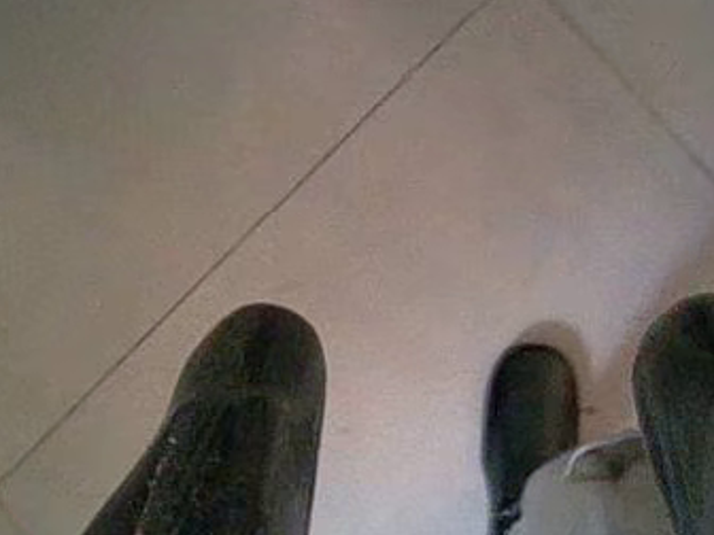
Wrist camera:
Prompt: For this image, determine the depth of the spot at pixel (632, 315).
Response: The depth is 60.6 centimetres.

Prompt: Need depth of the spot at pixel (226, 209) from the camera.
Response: Somewhere near 63.4 centimetres.

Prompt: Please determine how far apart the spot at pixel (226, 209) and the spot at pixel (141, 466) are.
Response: Straight line: 57.2 centimetres.

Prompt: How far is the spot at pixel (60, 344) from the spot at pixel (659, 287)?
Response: Roughly 43.6 centimetres.

